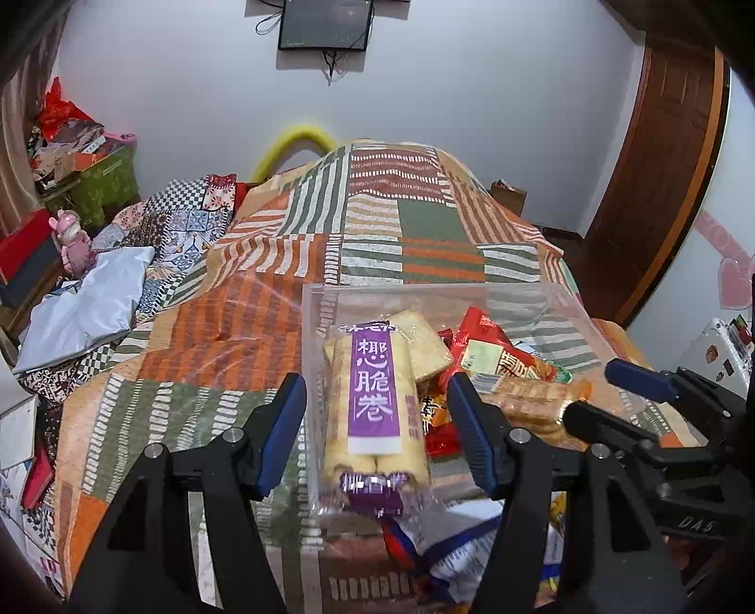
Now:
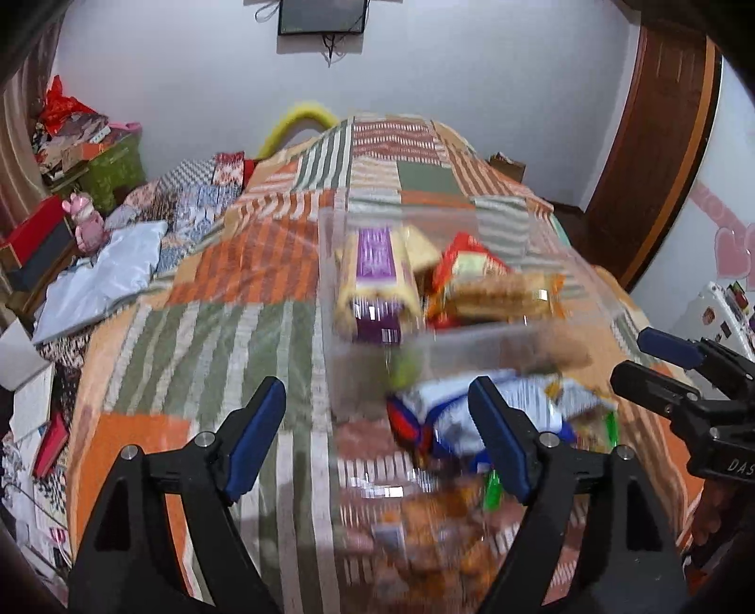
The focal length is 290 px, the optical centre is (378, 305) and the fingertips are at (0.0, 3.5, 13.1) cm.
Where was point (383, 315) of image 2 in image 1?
[382, 488]
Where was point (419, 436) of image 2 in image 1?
[416, 569]
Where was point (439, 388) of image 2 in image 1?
[440, 525]
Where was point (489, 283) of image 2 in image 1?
[506, 397]
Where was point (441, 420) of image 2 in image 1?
[441, 565]
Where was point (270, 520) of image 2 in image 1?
out of view
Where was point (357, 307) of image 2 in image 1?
[350, 482]
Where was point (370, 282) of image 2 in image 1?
[366, 441]
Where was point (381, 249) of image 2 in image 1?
[379, 367]
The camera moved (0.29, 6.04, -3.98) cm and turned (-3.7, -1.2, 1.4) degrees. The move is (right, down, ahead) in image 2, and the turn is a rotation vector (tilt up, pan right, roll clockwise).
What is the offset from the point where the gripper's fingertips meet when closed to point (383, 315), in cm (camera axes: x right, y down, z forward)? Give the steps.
Same point in image 1: (382, 488)
Lens distortion: too large to triangulate
Estimated depth ~ 13.9 cm
Right of the camera = (x - centre x) * depth / focal length = (383 - 378) * 13.9 / 290 = 0.2 cm
Down from the camera = (y - centre y) * depth / focal length = (315 - 305) * 13.9 / 290 = 0.5 cm
Offset = (right, down, depth) - fingertips = (0.2, 0.5, 13.9) - (0.0, 3.5, 13.1) = (0.2, -3.0, 0.8) cm
Would the fingertips close on that exact spot? no
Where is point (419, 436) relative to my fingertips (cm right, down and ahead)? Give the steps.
Same point in image 1: (416, 569)
Lens distortion: too large to triangulate
Estimated depth ~ 15.8 cm
Right of the camera ~ 2.4 cm
Down from the camera ~ 7.8 cm
Offset = (right, down, depth) - fingertips = (2.4, 7.8, 15.8) - (0.0, 3.5, 13.1) = (2.4, 4.3, 2.7) cm
Would the fingertips close on that exact spot? no
